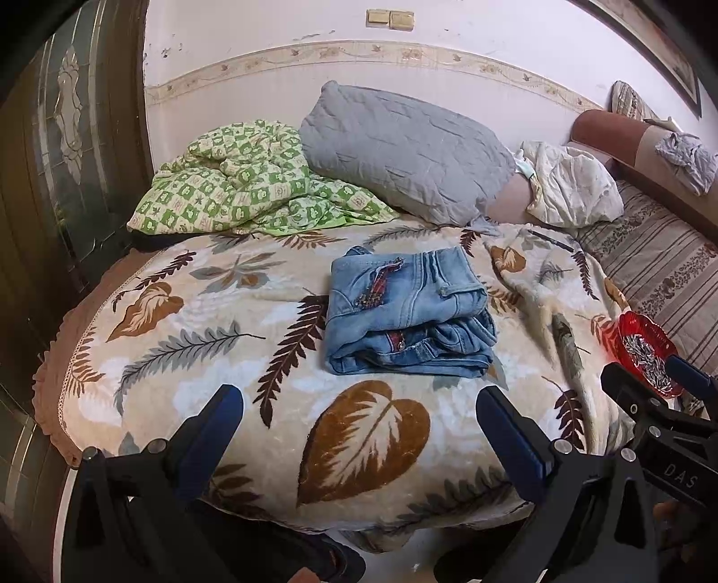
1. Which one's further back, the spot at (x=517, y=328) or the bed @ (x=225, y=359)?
spot at (x=517, y=328)
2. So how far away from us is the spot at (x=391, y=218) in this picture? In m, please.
0.670
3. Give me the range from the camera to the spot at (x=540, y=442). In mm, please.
65
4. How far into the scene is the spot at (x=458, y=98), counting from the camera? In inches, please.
29.8
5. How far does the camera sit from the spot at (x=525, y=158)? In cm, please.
71.1
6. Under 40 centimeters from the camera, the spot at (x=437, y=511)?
Yes.
